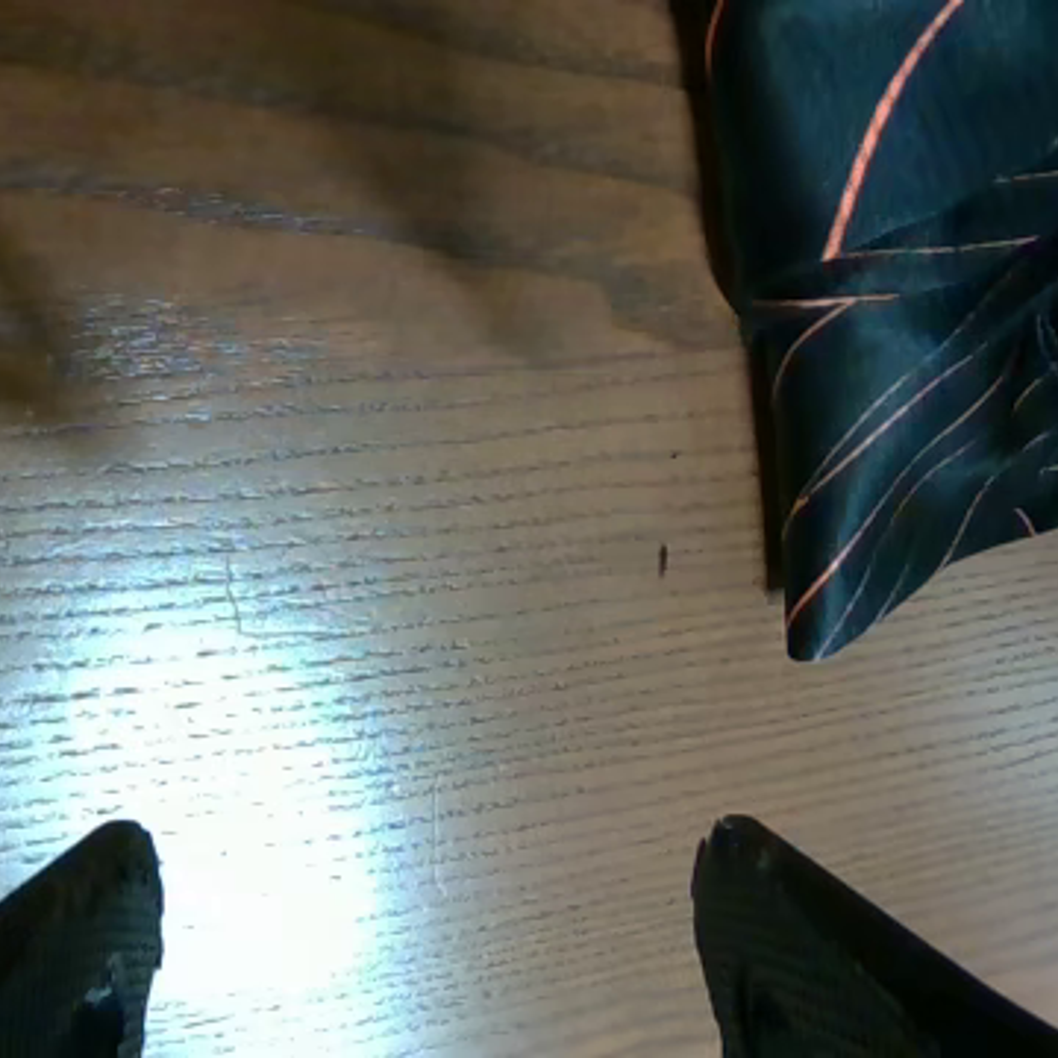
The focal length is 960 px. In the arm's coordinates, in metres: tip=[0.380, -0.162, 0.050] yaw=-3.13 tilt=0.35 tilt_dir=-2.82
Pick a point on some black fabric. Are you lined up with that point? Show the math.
Black fabric: pixel (1041, 186)
Going straight down, the gripper lands at: (300, 624)
Error right in the picture ≈ 0.123 m
Error up in the picture ≈ 0.065 m
Picture right, in the arm's axes = (cos(yaw), sin(yaw)) = (cos(-3.13), sin(-3.13)) = (-1.000, -0.012)
Picture up, in the arm's axes = (-sin(yaw), cos(yaw)) = (0.012, -1.000)
Move = error right × picture right + error up × picture up = 0.123 × (-1.000, -0.012) + 0.065 × (0.012, -1.000) = (-0.122, -0.066) m
New position = tip + move = (0.380, -0.162) + (-0.122, -0.066) = (0.258, -0.228) m
Length of the move = √((-0.122)² + (-0.066)²) = 0.139 m
Lined up (within 0.02 m)? 0.139 ≥ 0.02, so no
